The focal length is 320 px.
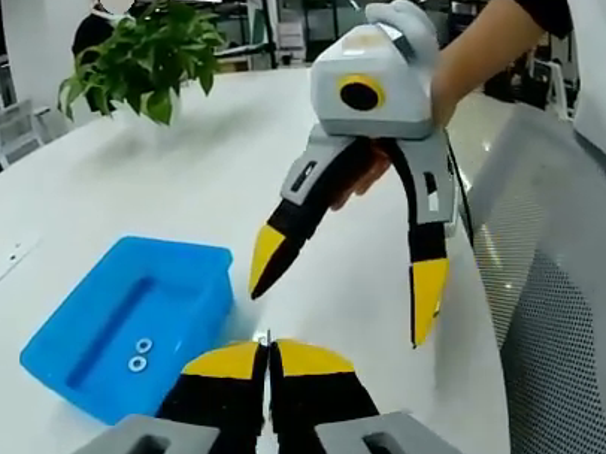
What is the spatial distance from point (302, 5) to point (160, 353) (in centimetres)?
607.2

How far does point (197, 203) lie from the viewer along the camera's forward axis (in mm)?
425

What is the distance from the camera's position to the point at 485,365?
0.201 meters

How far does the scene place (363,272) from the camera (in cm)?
30.2

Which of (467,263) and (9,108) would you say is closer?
(467,263)

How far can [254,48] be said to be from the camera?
1776mm

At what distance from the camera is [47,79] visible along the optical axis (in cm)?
210.4

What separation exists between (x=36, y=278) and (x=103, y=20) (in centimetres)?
145.4

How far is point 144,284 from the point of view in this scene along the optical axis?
288mm

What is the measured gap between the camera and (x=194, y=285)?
28.1cm

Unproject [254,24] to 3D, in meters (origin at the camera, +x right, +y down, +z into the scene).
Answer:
(-0.286, -1.314, 1.731)

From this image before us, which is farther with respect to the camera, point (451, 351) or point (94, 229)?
point (94, 229)

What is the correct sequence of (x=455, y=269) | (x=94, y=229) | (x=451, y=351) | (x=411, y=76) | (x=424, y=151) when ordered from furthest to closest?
(x=94, y=229) > (x=455, y=269) > (x=451, y=351) > (x=424, y=151) > (x=411, y=76)

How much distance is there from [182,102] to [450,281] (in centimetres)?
111.4

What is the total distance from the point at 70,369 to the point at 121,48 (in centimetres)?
61.1

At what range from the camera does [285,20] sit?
15.996ft

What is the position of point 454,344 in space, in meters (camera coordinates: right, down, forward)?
(0.125, 0.096, 0.223)

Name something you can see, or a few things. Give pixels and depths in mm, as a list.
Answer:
- potted plant (147, 57): 477 mm
